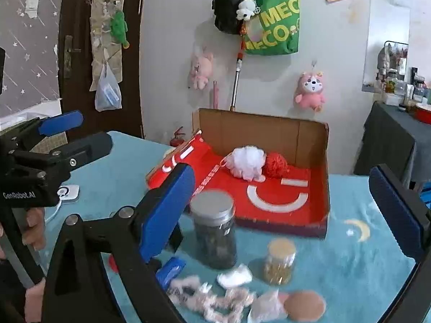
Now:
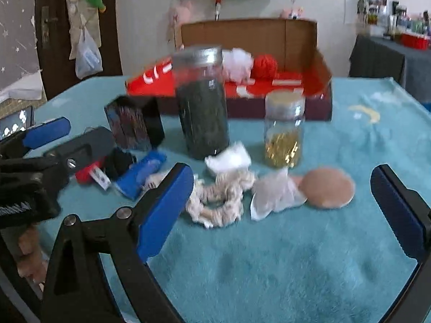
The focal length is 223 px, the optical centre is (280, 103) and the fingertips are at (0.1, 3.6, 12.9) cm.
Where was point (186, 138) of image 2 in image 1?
[200, 244]
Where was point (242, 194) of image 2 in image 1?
[243, 308]
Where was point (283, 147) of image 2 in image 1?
[278, 276]
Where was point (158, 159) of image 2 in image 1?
[179, 265]
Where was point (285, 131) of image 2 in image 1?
[281, 265]
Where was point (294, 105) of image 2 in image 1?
[290, 257]
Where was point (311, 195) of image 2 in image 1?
[292, 312]
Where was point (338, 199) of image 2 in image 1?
[311, 317]
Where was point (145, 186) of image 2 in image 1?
[170, 288]
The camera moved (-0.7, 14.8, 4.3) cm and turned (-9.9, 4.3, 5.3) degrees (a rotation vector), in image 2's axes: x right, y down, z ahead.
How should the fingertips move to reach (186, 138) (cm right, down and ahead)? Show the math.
Match in image 1: (200, 244)
Lens distortion: too large to triangulate
Depth by eye ≈ 24.2 cm
Right of the camera ≈ -11.0 cm
Down from the camera ≈ 4.1 cm
Offset = (right, down, depth) − fingertips = (-11.0, 4.1, 24.2) − (0.1, 3.6, 12.9) = (-11.1, 0.5, 11.3) cm
Would closing now pinch that exact spot? no
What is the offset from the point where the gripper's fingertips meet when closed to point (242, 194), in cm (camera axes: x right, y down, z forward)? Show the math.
Match in image 1: (243, 308)
Lens distortion: too large to triangulate
Depth by eye ≈ 20.1 cm
Right of the camera ≈ -3.7 cm
Down from the camera ≈ 8.9 cm
Offset = (right, down, depth) − fingertips = (-3.7, 8.9, 20.1) − (0.1, 3.6, 12.9) = (-3.8, 5.3, 7.2) cm
Would closing now pinch that exact spot? no
